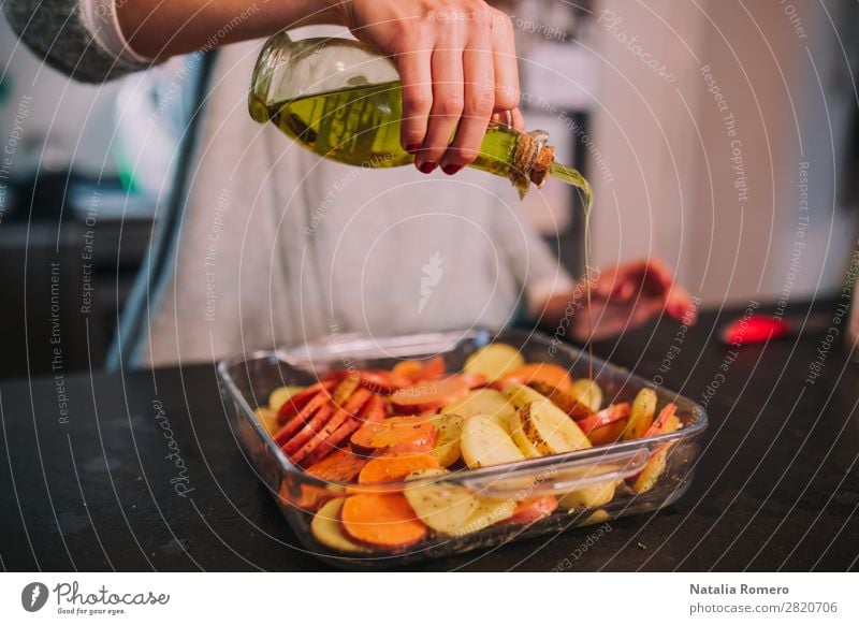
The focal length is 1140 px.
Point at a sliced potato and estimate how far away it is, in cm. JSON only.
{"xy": [440, 503], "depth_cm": 69.7}
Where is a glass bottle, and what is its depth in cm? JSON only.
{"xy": [370, 113], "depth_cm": 82.8}
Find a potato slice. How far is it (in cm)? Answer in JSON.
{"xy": [551, 429], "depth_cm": 77.6}
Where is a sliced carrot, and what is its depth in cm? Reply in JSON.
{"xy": [393, 434], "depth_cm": 77.2}
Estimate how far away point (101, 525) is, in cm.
77.5
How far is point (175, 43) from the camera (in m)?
0.921
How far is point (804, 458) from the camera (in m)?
0.880
